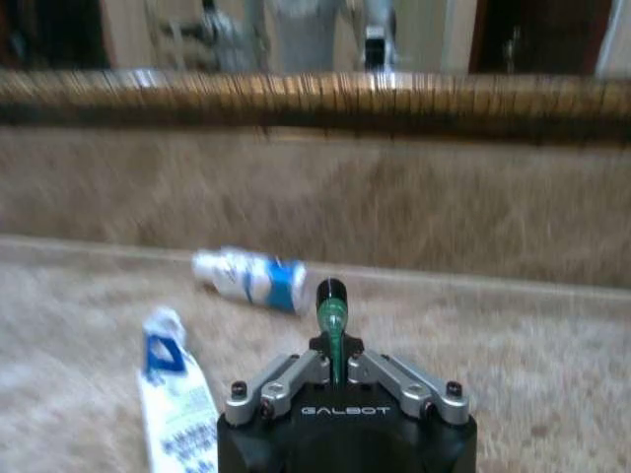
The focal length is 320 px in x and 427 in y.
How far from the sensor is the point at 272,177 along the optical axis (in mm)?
397

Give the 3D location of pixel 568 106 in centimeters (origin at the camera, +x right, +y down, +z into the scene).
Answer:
(24.8, -10.1, 31.5)

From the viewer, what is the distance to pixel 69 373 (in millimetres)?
293

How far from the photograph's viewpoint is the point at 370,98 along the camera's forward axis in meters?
0.340

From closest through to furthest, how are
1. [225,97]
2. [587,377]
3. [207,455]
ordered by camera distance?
[207,455] → [587,377] → [225,97]

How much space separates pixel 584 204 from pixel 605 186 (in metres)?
0.023

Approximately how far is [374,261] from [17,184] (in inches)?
20.02

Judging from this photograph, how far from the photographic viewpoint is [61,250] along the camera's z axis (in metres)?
0.461

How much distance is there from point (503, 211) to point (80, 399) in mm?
447

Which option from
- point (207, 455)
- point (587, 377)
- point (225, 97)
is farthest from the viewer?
point (225, 97)

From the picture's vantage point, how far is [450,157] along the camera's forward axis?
1.177 feet

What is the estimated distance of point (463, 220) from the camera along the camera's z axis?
37.8 cm

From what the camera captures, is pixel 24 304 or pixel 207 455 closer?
pixel 207 455

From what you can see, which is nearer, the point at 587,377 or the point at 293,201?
the point at 587,377

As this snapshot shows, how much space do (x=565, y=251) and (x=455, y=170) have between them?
0.492ft

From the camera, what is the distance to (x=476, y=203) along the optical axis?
0.370m

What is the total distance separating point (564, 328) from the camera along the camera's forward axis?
1.095ft

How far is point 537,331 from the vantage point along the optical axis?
0.331 m

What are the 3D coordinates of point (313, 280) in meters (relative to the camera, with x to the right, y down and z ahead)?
(-0.007, 0.035, 0.404)

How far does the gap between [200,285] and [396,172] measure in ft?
0.852

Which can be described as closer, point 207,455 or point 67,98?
point 207,455

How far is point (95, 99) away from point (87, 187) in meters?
0.103

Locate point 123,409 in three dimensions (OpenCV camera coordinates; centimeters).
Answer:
(-16.2, 10.4, 26.5)
